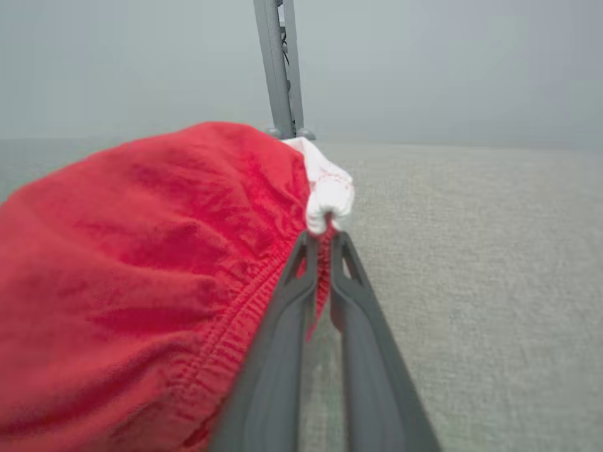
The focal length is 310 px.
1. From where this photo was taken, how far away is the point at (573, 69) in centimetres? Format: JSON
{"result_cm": 42.0}
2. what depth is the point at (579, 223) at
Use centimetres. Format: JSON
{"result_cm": 18.6}
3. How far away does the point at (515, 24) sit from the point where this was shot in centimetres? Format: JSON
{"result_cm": 40.7}
